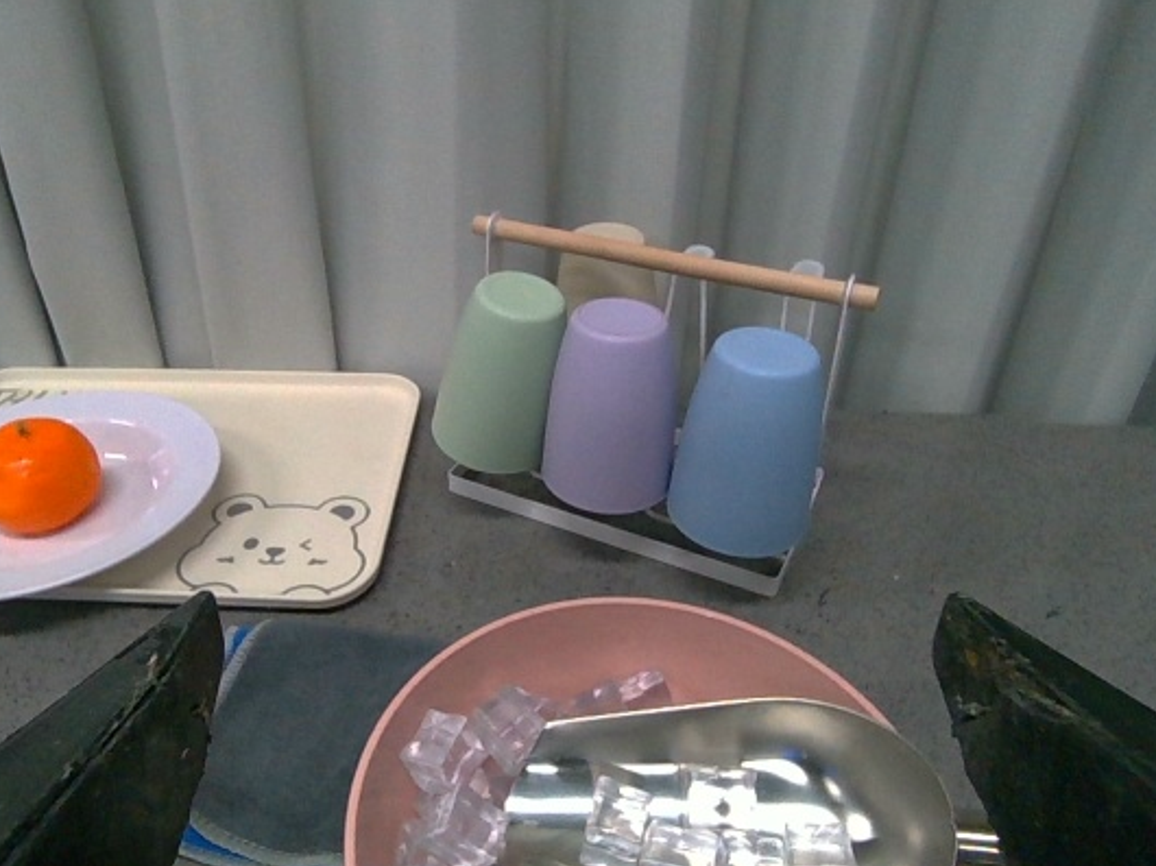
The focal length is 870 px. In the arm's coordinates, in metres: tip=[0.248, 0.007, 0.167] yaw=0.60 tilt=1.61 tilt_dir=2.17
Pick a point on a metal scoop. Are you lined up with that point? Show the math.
Metal scoop: at (821, 758)
Spot straight below the gripper: below the image
Error right in the image: about 0.101 m
Error up in the image: about 0.132 m
Image right, in the arm's axes = (cos(yaw), sin(yaw)) = (cos(0.60), sin(0.60)) = (0.825, 0.565)
Image up, in the arm's axes = (-sin(yaw), cos(yaw)) = (-0.565, 0.825)
Move = error right * image right + error up * image up = 0.101 * (0.825, 0.565) + 0.132 * (-0.565, 0.825) = (0.009, 0.166) m
Goal = tip + move = (0.248, 0.007) + (0.009, 0.166) = (0.257, 0.173) m
Distance to move = sqrt(0.009^2 + 0.166^2) = 0.166 m
Lined up (within 0.02 m)? 0.166 >= 0.02, so no
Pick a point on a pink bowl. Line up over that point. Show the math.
Pink bowl: at (559, 648)
Spot straight below the gripper: below the image
Error right in the image: about 0.016 m
Error up in the image: about 0.205 m
Image right, in the arm's axes = (cos(yaw), sin(yaw)) = (cos(0.60), sin(0.60)) = (0.825, 0.565)
Image up, in the arm's axes = (-sin(yaw), cos(yaw)) = (-0.565, 0.825)
Move = error right * image right + error up * image up = 0.016 * (0.825, 0.565) + 0.205 * (-0.565, 0.825) = (-0.103, 0.178) m
Goal = tip + move = (0.248, 0.007) + (-0.103, 0.178) = (0.145, 0.185) m
Distance to move = sqrt((-0.103)^2 + 0.178^2) = 0.206 m
Lined up already (within 0.02 m)? 0.206 >= 0.02, so no
